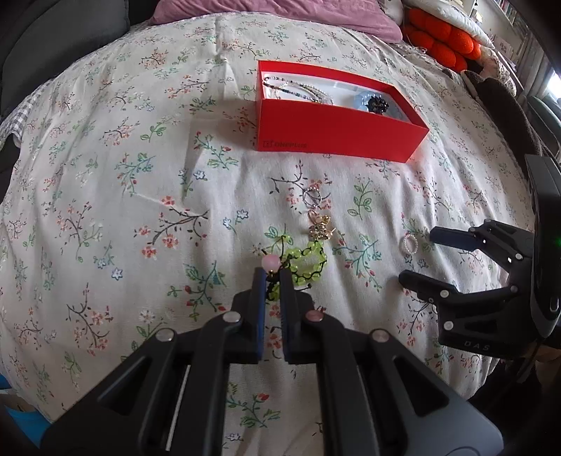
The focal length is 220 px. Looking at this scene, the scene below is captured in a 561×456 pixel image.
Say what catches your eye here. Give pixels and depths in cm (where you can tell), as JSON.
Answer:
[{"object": "green beaded bracelet", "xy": [307, 261]}, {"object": "silver ring", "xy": [312, 196]}, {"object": "red box", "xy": [337, 137], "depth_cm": 18.2}, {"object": "bedspread", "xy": [140, 210], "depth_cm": 14.9}, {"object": "gold charm", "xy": [320, 226], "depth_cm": 16.7}]

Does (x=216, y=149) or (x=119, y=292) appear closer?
(x=119, y=292)

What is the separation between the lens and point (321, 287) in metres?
0.143

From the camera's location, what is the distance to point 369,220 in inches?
6.93

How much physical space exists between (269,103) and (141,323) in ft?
0.601

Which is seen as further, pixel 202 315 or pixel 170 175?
pixel 170 175

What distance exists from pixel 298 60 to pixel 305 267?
1.082 ft

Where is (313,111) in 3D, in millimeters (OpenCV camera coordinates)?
(34, -89, 156)

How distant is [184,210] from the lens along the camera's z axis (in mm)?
155

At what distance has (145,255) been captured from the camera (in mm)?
134

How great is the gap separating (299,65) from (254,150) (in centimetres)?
11.7

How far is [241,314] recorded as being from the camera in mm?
82

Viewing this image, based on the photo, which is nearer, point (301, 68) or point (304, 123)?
point (304, 123)

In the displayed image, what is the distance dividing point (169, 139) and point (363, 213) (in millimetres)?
193

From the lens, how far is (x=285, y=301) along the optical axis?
0.089m

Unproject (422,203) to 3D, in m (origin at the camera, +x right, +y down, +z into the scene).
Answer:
(0.160, -0.018, 0.187)

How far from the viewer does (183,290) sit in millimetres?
131

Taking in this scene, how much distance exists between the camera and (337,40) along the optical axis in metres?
0.319
